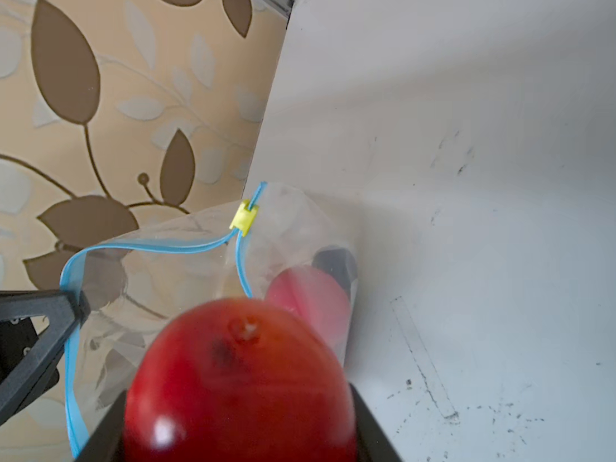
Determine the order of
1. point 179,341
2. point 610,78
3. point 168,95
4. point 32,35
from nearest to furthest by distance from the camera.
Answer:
point 179,341 < point 610,78 < point 32,35 < point 168,95

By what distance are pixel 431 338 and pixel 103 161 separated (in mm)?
442

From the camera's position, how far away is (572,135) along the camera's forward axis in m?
0.281

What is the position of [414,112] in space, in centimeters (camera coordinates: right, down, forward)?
(9.6, -10.6, 37.2)

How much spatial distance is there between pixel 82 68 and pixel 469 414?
0.539 m

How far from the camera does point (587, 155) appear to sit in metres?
0.273

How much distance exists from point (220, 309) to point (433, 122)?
1.058 feet

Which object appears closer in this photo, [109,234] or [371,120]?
[371,120]

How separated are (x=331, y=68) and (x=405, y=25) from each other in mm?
101

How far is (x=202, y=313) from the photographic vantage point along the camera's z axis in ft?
0.253

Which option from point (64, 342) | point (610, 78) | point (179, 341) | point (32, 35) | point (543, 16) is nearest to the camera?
point (179, 341)

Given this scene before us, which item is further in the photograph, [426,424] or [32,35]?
[32,35]

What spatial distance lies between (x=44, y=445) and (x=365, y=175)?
54.1cm

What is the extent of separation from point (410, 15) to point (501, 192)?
211mm

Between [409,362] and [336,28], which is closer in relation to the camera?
[409,362]

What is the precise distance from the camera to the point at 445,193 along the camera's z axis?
33.3cm

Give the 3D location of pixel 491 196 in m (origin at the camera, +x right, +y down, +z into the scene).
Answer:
(0.130, -0.026, 0.309)

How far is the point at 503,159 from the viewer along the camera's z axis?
1.010 feet

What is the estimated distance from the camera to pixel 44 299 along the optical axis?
174 millimetres

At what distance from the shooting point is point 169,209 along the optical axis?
0.556 m

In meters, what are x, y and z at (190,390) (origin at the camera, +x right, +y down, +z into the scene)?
(-0.021, 0.026, 0.066)

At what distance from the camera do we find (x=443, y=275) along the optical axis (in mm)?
320

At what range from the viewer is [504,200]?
30.1cm
